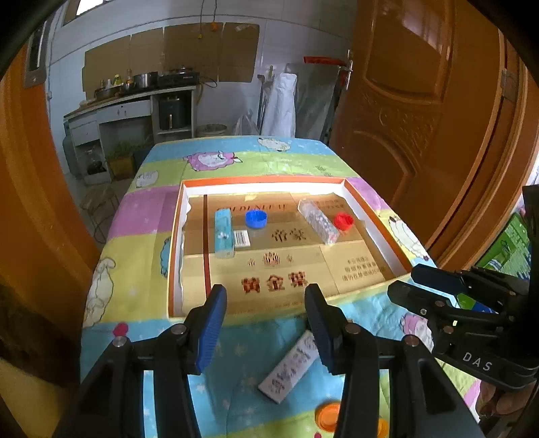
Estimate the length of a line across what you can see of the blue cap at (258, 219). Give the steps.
Actual size ~ 3.1 cm
Opposite edges: (245, 219), (266, 219)
Size in the image = 266 - 245 = 21 px
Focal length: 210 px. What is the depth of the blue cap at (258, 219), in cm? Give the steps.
Distance = focal length * actual size / size in the image = 210 * 3.1 / 21 = 31.0 cm
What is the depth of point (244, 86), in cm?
159.0
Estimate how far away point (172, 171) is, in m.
0.386
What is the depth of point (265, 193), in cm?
35.2
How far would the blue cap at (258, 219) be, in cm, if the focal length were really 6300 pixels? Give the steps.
Distance = focal length * actual size / size in the image = 6300 * 3.1 / 21 = 930.0 cm
